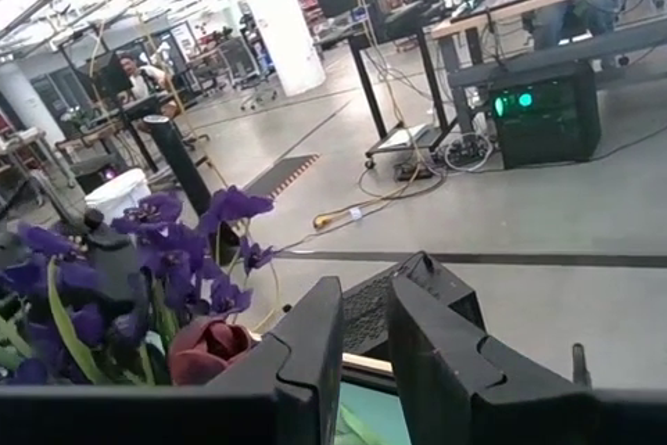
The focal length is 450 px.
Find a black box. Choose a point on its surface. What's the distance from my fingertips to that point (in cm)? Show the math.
Where the fingertips would meet: pixel (366, 297), depth ≈ 10.9 cm
Black box: pixel (544, 100), depth ≈ 229.9 cm
Forward = object depth - fingertip depth = 229.9 - 10.9 = 219.0 cm
Right of the fingertips ≈ 113.6 cm
Down from the fingertips ≈ -64.6 cm
Distance = sqrt(forward^2 + right^2 + down^2) = sqrt(219.0^2 + 113.6^2 + (-64.6)^2) = 255.0 cm
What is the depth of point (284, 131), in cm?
443.3
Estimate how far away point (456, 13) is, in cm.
250.8
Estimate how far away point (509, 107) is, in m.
2.392
